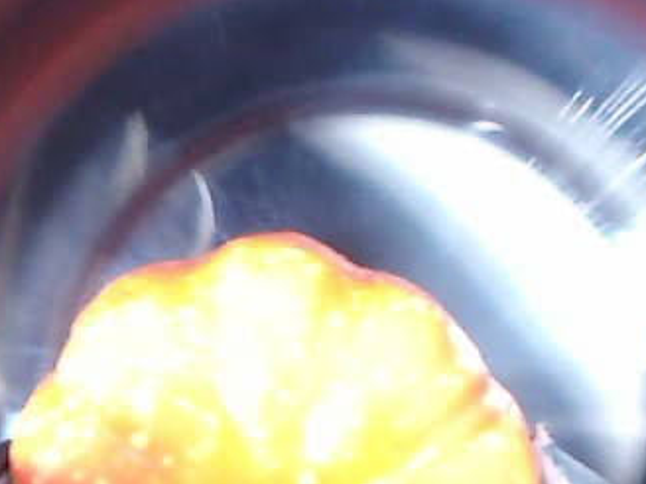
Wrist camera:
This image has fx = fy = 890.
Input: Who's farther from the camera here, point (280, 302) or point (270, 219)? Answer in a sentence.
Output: Point (270, 219), it's more distant.
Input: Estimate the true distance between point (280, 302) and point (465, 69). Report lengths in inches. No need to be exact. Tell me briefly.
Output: About 3 inches, straight-line.
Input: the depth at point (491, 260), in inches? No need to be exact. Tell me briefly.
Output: Somewhere near 8 inches.
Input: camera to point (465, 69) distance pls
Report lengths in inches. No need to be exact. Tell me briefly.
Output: About 7 inches from the camera.
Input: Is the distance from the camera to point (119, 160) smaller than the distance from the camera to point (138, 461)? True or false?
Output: False.
